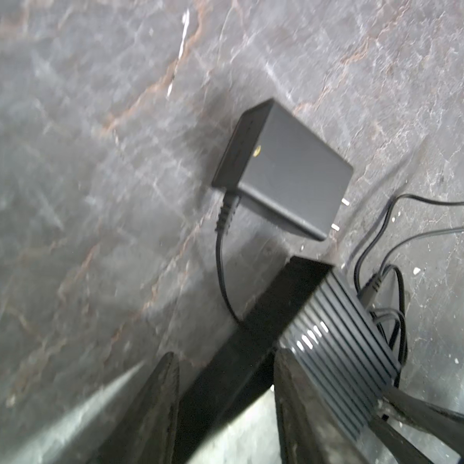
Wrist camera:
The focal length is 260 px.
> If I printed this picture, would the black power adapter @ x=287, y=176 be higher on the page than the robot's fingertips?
Yes.
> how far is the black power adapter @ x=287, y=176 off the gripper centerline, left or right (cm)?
Approximately 2.4 centimeters to the right.
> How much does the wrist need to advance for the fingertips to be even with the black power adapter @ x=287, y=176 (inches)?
Around 1.3 inches forward.
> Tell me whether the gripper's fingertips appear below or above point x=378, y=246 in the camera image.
The gripper's fingertips appear below point x=378, y=246 in the camera image.
